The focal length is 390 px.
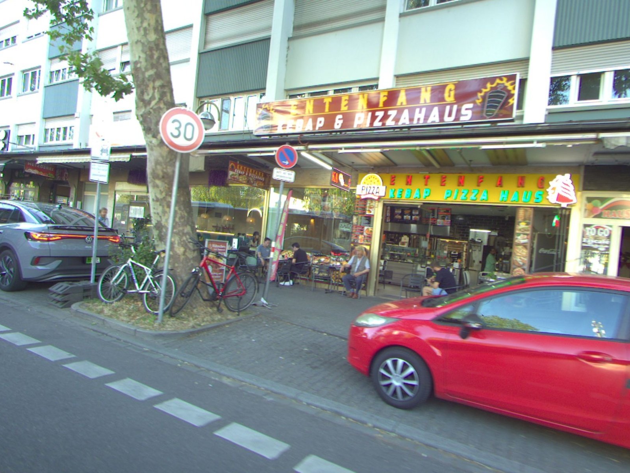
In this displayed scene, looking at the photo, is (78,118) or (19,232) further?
(78,118)

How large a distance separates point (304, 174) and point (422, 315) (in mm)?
8240

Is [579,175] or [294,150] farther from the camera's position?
[579,175]

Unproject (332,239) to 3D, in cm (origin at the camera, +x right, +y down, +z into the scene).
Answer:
(68, 10, 1482)

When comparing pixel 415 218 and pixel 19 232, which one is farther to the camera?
pixel 415 218

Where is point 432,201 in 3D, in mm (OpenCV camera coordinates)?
(2878, -818, 9521)

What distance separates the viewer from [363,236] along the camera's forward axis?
1043 cm

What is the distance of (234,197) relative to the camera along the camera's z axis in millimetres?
17813

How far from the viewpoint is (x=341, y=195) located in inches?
517

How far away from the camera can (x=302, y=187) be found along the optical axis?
1151 cm

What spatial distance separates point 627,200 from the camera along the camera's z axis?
7597 millimetres

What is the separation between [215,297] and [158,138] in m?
2.52

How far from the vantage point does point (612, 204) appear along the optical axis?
7707 millimetres

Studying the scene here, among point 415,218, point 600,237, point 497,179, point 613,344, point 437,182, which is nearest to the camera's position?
point 613,344

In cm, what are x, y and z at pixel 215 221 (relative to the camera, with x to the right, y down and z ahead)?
(-538, -79, 2103)

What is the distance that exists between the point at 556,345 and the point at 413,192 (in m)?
6.88

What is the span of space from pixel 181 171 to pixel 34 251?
11.2 ft

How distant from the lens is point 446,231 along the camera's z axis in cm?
1420

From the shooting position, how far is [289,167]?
7.28 m

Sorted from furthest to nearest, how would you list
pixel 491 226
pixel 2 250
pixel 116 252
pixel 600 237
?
1. pixel 491 226
2. pixel 600 237
3. pixel 2 250
4. pixel 116 252

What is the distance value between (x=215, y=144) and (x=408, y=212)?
6.66m

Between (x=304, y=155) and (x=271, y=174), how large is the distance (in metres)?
2.75

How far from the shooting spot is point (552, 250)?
966 cm
